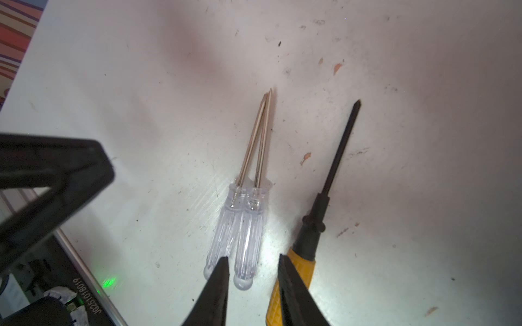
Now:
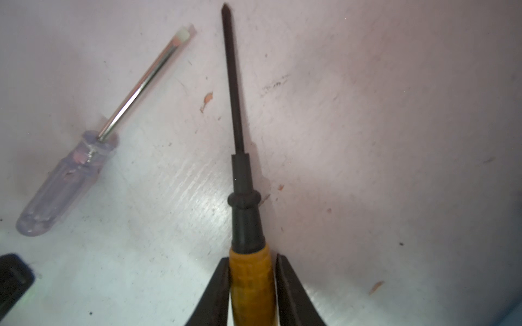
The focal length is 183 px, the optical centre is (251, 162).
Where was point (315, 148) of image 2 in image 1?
[385, 199]
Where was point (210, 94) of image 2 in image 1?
[309, 153]
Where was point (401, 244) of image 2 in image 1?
[453, 279]
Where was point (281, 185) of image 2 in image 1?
[357, 222]
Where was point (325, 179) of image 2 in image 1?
[392, 223]
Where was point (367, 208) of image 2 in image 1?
[425, 248]
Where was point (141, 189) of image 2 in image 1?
[249, 213]
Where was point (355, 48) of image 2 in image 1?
[420, 135]
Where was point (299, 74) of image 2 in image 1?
[376, 148]
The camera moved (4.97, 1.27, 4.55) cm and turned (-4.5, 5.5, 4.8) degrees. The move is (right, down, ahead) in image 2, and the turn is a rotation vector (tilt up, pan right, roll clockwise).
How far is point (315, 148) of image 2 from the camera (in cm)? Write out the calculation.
In image 1: (385, 199)
Lens distortion: small
Without the rotation = (385, 199) rotated by (4.5, -5.5, -4.8) degrees = (360, 173)
Disparity in x = 360 - 315 = 45 px
Pixels from centre = 360 - 251 = 109 px
Depth = (focal length × move right - pixels from centre × move ahead) / disparity = (183 × 4.97 - 109 × 4.55) / 45 = (909.51 - 495.95) / 45 = 413.56 / 45 = 9.2 cm
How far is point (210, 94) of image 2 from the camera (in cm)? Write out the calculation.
In image 1: (309, 153)
Lens distortion: small
Without the rotation = (309, 153) rotated by (4.5, -5.5, -4.8) degrees = (289, 135)
Disparity in x = 289 - 210 = 79 px
Pixels from centre = 289 - 251 = 38 px
Depth = (focal length × move right - pixels from centre × move ahead) / disparity = (183 × 4.97 - 38 × 4.55) / 79 = (909.51 - 172.9) / 79 = 736.61 / 79 = 9.3 cm
